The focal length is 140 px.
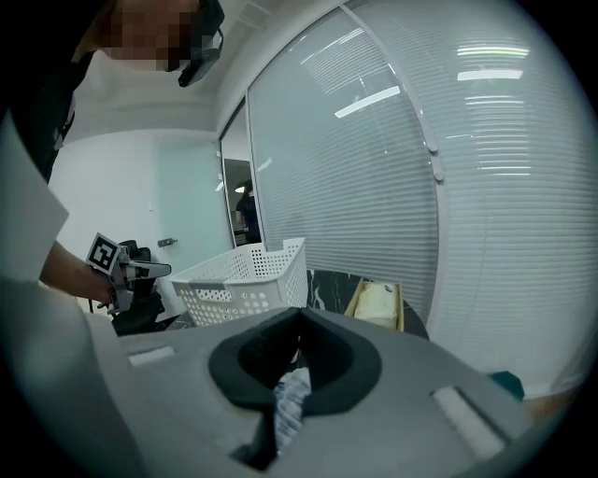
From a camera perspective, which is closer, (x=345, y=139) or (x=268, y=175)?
(x=345, y=139)

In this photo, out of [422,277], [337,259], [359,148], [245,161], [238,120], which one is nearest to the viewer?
[422,277]

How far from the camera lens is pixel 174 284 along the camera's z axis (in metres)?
0.221

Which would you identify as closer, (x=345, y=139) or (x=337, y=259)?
(x=345, y=139)

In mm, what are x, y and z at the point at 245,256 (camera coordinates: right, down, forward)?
(-217, 68, 537)

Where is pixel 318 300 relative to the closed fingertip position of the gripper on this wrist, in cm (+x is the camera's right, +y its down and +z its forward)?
(7.3, 16.9, 38.0)

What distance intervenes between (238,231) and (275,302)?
1.995 metres

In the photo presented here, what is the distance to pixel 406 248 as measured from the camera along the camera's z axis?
0.479 meters

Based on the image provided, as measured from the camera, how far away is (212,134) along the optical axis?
1583mm

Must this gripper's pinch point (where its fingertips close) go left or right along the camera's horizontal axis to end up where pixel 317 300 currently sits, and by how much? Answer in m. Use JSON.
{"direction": "right", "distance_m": 0.070}

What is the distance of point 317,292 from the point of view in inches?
21.19

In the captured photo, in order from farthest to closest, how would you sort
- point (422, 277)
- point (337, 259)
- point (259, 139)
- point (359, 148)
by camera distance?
point (259, 139) → point (337, 259) → point (359, 148) → point (422, 277)

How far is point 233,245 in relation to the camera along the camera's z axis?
6.200 ft

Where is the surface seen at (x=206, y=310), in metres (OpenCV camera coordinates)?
(-0.182, 0.139, 0.227)

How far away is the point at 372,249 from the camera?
1.916ft

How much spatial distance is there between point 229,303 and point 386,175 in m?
0.644

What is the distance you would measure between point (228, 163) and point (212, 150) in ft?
1.026

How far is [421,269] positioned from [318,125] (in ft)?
2.720

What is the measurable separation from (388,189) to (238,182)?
2.136 meters

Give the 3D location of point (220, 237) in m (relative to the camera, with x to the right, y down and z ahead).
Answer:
(-1.081, -0.020, 1.762)

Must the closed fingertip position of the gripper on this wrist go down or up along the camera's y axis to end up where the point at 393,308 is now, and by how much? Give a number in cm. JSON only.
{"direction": "down", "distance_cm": 10.2}

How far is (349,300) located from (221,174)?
2135 mm

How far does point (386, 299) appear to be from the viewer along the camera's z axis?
0.975ft

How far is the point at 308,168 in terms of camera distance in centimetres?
72.6

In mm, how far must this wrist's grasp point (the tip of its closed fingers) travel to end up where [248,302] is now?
133

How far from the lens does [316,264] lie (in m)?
0.830
